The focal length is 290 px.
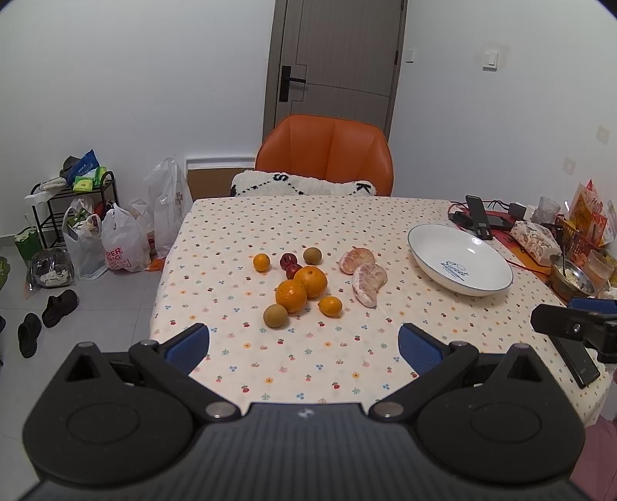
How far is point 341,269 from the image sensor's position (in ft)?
1.432

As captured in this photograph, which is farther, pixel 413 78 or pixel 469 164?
pixel 413 78

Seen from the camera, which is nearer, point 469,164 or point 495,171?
point 495,171

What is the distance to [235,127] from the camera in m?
1.626

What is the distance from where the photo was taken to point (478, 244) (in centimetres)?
49.6

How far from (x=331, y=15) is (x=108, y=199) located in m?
1.856

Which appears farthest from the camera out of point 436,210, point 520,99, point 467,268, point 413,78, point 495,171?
point 413,78

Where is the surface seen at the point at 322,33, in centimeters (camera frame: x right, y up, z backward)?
(10.9, 139.5, -137.9)

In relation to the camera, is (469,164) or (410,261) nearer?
(410,261)

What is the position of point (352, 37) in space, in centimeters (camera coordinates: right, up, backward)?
(30.4, 141.7, -142.7)

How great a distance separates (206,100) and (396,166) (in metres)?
1.311

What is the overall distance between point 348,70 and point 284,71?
420 millimetres

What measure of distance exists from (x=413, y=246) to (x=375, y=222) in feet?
0.470

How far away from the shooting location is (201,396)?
2.50 inches

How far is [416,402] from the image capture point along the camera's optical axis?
0.061 m

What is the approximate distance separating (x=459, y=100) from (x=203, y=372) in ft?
5.199

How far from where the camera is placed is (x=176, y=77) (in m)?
1.334

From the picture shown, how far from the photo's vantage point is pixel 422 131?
1520 millimetres

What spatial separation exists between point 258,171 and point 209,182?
883mm

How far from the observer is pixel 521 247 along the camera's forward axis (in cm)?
59.0

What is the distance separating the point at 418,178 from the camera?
5.299ft

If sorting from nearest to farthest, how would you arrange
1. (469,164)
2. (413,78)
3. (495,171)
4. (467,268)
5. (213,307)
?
(213,307), (467,268), (495,171), (469,164), (413,78)

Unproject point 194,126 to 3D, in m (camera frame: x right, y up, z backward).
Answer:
(-0.683, 0.810, -1.546)
